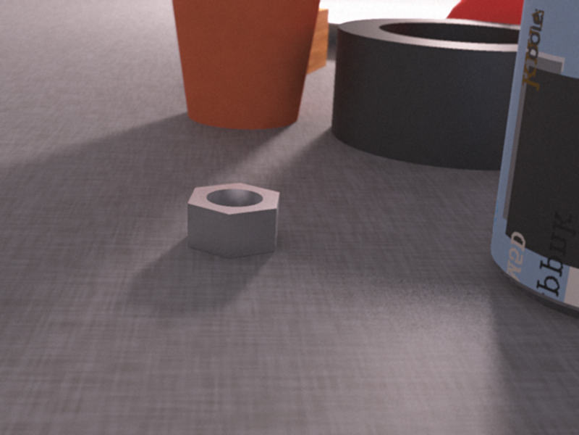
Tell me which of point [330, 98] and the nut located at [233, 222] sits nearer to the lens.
the nut located at [233, 222]

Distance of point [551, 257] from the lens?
roughly 20.4 cm

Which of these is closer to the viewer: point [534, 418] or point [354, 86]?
point [534, 418]

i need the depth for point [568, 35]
roughly 19.0 cm

